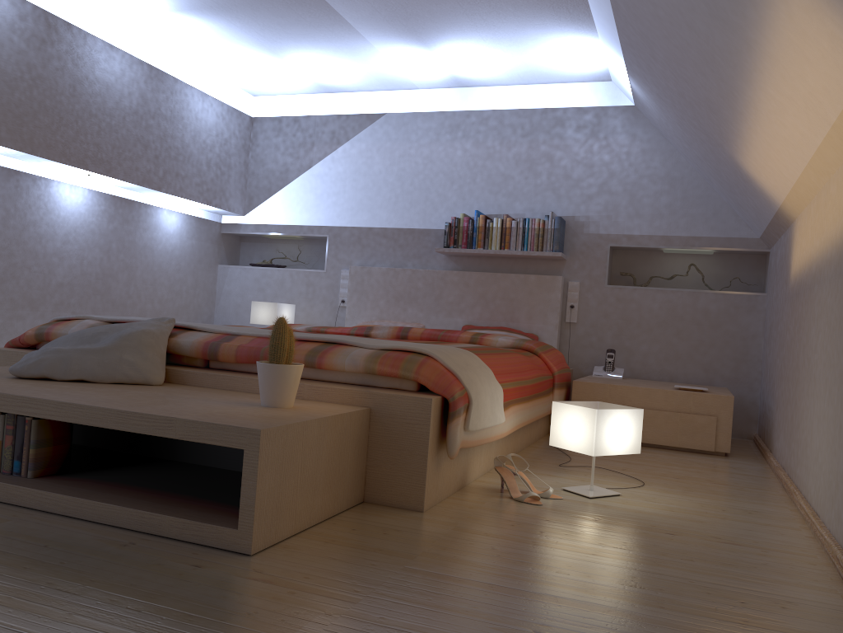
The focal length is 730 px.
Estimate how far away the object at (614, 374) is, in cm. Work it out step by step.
Endpoints: (593, 370), (623, 373)
True size ≈ 20.0 cm
Size in pixels = √((623 - 593)² + (373 - 370)²) = 30 px
Depth = focal length × true size / size in pixels = 730 × 20.0 / 30 = 486.7 cm
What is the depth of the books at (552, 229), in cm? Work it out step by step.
Endpoints: (551, 211), (551, 252)
True size ≈ 28.1 cm
Size in pixels = 252 - 211 = 41 px
Depth = focal length × true size / size in pixels = 730 × 28.1 / 41 = 500.3 cm
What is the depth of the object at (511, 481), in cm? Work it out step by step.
Endpoints: (495, 457), (540, 504)
True size ≈ 23.2 cm
Size in pixels = √((540 - 495)² + (504 - 457)²) = 65 px
Depth = focal length × true size / size in pixels = 730 × 23.2 / 65 = 260.6 cm
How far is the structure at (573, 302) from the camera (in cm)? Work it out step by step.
Endpoints: (574, 281), (571, 323)
True size ≈ 29.5 cm
Size in pixels = √((574 - 571)² + (323 - 281)²) = 42 px
Depth = focal length × true size / size in pixels = 730 × 29.5 / 42 = 512.7 cm
